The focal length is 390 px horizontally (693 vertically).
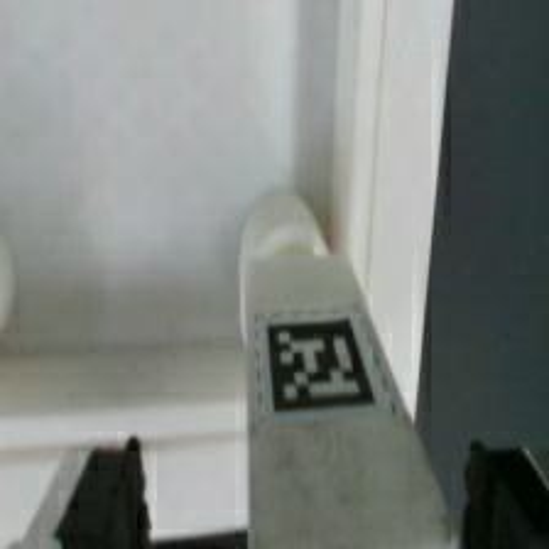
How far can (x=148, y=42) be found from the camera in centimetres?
13.3

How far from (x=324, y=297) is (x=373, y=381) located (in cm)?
2.3

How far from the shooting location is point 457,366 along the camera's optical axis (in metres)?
0.176

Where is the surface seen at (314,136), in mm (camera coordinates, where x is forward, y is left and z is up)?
(145, -14, 28)

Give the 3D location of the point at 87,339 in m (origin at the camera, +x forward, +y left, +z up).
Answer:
(0.152, 0.075, -0.015)

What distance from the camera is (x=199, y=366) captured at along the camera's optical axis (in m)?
0.149

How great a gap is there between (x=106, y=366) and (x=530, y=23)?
0.177 meters

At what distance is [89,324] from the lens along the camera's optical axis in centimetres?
15.0

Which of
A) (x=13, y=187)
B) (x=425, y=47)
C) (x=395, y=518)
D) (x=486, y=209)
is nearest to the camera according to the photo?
(x=395, y=518)

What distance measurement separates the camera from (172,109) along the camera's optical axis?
0.453 ft

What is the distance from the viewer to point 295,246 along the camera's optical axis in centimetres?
12.6

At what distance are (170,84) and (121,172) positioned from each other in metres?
0.026

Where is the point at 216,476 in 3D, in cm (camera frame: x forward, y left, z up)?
(13.9, 2.2, -4.2)

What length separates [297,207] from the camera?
138 mm

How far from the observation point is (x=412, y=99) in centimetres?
11.8

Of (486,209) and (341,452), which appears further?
(486,209)

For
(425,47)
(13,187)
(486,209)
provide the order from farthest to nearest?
(486,209) → (13,187) → (425,47)

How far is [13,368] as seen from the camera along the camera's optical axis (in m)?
0.146

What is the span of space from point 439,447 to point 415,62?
11.2cm

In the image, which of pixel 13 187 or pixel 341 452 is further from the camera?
pixel 13 187

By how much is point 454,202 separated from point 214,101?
99mm

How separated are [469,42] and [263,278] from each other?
0.325 feet

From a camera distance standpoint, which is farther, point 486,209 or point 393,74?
point 486,209
